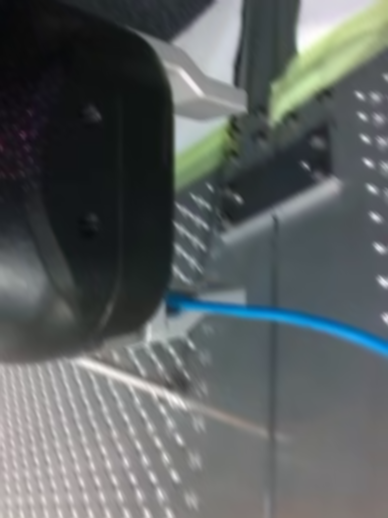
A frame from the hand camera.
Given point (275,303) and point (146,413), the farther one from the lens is point (146,413).
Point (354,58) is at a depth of 0.33 m.
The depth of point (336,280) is 0.26 m.
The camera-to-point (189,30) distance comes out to 0.65 m.
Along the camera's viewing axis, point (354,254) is 0.26 m out.
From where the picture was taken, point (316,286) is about 0.27 m away.
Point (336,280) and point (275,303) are 0.04 m apart.
